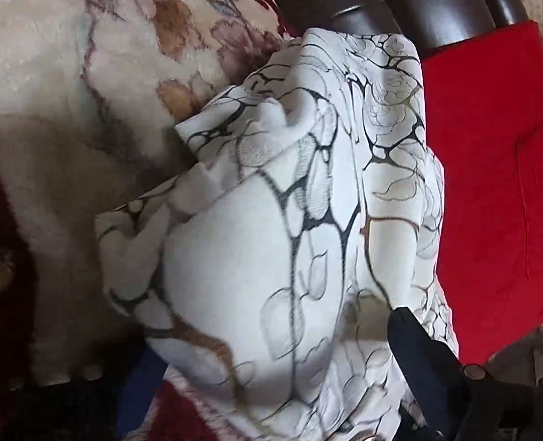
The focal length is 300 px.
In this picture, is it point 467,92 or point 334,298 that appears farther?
point 467,92

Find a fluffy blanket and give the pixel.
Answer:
(11,126)

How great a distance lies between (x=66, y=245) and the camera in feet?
0.282

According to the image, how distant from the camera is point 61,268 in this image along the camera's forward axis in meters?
0.083

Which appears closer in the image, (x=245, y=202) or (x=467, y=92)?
(x=245, y=202)

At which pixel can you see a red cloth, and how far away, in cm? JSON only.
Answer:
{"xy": [499, 205], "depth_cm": 48.6}

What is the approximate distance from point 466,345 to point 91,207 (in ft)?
2.746

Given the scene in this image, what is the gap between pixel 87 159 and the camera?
0.322 ft

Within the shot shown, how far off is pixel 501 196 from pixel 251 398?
61.8cm

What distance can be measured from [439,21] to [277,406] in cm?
57.6

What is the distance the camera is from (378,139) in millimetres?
161

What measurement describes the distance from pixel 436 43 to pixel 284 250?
50.9 centimetres

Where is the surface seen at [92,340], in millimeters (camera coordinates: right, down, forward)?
(-62, 41, 85)

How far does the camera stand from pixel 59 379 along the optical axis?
0.071m

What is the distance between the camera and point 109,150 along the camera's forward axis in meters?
0.106

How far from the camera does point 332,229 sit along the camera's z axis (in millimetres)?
114

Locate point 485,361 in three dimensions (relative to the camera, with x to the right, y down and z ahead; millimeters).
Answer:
(640, 418, 662)

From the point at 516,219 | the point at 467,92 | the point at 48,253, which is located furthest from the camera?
the point at 516,219

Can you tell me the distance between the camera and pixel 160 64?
0.135 metres

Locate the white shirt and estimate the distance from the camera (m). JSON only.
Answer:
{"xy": [282, 245], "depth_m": 0.097}
